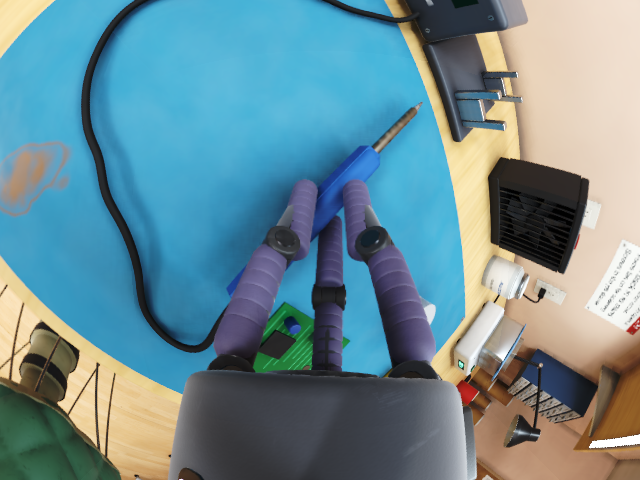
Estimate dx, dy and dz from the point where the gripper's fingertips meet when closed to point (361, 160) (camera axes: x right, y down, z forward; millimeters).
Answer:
(19, -32, 6)

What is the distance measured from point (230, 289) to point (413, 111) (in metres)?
0.17

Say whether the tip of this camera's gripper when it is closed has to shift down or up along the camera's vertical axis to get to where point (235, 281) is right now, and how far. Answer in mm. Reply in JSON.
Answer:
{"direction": "down", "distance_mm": 37}

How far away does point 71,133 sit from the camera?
0.07 meters

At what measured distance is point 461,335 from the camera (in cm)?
47.7

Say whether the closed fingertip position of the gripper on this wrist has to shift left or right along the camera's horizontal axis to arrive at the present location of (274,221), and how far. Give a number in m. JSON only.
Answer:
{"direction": "left", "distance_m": 0.034}

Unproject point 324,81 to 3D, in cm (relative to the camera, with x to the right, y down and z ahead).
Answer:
(0.3, -10.2, 13.3)

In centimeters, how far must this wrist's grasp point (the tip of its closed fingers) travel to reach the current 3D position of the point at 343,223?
5.1

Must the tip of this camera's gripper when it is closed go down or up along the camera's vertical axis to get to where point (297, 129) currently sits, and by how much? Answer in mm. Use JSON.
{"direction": "up", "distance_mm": 53}

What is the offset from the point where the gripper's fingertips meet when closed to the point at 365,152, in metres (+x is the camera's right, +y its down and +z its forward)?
(0.022, -0.038, 0.008)

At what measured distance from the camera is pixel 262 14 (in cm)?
9.7

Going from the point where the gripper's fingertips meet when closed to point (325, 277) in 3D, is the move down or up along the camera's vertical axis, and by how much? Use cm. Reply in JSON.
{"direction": "down", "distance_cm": 3.2}

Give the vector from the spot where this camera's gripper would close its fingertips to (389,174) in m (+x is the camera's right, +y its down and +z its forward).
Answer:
(0.051, -0.039, 0.057)

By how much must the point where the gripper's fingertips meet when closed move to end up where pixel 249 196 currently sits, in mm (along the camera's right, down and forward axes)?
(-47, -11, 7)

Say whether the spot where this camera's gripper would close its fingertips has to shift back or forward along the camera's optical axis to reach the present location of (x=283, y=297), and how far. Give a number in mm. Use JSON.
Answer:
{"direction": "forward", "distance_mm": 44}

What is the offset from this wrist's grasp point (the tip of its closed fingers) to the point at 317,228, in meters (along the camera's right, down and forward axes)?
(-0.007, 0.008, 0.001)

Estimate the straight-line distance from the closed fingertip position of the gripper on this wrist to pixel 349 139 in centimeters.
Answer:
6.4

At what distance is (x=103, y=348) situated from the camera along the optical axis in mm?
109
